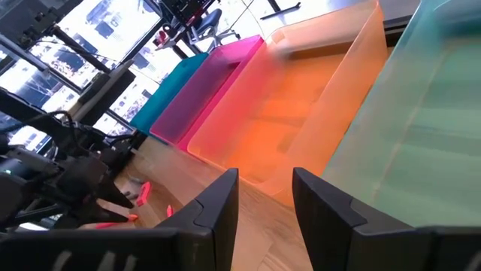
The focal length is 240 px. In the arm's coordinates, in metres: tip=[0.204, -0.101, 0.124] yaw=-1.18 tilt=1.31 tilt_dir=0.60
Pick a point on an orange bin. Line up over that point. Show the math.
Orange bin: pixel (273, 130)
Going straight down, the gripper lands: below the picture
Error right in the picture ≈ -0.063 m
Error up in the picture ≈ 0.212 m
Picture right, in the arm's axes = (cos(yaw), sin(yaw)) = (cos(-1.18), sin(-1.18)) = (0.381, -0.925)
Picture up, in the arm's axes = (-sin(yaw), cos(yaw)) = (0.925, 0.381)
Move = error right × picture right + error up × picture up = -0.063 × (0.381, -0.925) + 0.212 × (0.925, 0.381) = (0.172, 0.139) m
New position = tip + move = (0.204, -0.101) + (0.172, 0.139) = (0.376, 0.038) m
Distance to move = √(0.172² + 0.139²) = 0.221 m
Already lined up (within 0.02 m)? 0.221 ≥ 0.02, so no
